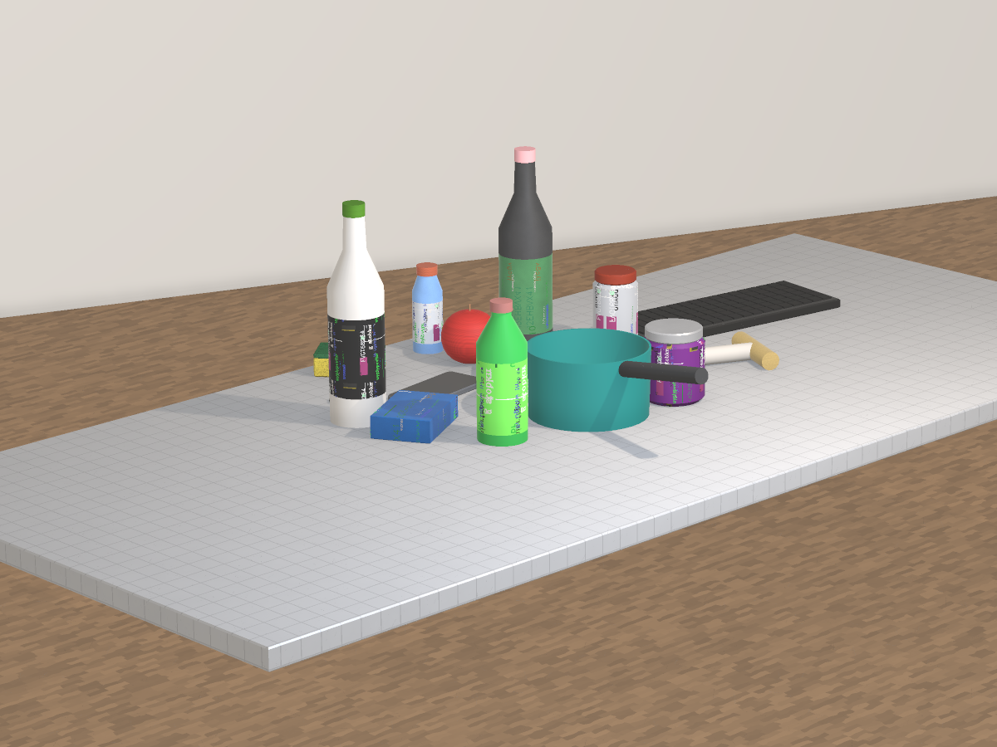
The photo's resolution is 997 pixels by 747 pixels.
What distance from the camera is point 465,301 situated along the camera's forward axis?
7926mm

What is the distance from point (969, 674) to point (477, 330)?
1295 millimetres

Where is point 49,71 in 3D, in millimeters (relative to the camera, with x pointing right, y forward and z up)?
(-992, 7726, 667)

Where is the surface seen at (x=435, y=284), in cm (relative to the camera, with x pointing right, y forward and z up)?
(-8.9, 498.1, 12.7)

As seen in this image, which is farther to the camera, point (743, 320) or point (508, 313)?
point (743, 320)

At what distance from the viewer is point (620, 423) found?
4.66m

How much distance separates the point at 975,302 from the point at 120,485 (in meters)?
1.45

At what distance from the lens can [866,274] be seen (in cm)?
538.6

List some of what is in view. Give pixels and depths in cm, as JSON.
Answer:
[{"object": "jar", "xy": [616, 299], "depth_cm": 493.7}, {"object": "bottle", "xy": [427, 310], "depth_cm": 498.2}]

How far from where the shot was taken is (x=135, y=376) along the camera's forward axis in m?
7.40

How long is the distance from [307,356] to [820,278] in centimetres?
234.5

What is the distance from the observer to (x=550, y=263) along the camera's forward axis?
16.216 ft

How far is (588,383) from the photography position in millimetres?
4629

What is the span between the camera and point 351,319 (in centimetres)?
463.2

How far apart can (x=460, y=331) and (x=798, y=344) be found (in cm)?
49.8

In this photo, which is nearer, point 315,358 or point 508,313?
point 508,313

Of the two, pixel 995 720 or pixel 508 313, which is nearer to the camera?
pixel 508 313

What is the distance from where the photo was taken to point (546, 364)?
4.64m
